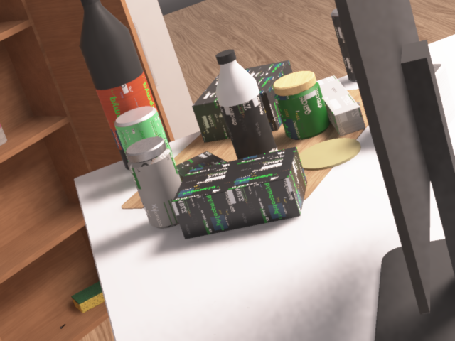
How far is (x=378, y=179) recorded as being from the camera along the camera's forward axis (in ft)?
4.585

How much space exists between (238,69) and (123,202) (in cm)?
29.3

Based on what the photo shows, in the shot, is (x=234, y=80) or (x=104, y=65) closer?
(x=234, y=80)

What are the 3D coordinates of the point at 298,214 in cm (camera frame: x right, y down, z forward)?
(9.8, 6.1, 136.1)

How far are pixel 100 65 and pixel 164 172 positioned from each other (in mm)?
311

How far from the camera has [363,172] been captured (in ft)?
4.706

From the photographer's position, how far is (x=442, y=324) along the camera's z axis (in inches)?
39.92

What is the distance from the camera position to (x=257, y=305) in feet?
3.876

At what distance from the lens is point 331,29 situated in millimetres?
4678

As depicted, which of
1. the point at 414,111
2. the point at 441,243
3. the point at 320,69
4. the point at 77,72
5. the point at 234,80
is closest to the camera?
the point at 414,111

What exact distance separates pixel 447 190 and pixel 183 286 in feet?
1.382

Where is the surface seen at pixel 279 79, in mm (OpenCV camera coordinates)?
(86, -149, 1627)

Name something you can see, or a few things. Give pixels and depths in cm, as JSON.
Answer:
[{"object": "coaster", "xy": [329, 153], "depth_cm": 152.0}, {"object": "bottle", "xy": [113, 66], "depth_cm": 165.5}]

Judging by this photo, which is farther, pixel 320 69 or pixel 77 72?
pixel 320 69

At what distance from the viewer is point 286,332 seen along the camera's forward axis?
3.637 feet

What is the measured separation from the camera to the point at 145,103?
66.79 inches

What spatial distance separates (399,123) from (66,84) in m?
1.812

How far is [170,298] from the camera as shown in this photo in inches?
49.84
